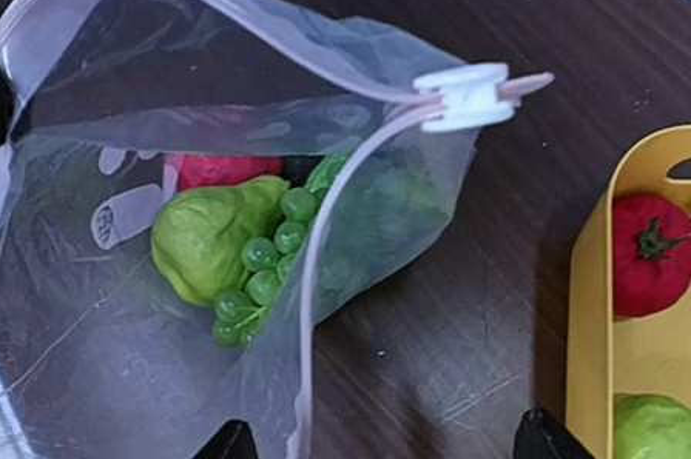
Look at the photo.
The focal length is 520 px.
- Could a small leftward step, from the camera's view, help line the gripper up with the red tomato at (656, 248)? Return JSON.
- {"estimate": "no"}
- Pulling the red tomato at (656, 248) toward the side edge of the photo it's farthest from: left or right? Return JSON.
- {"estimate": "left"}
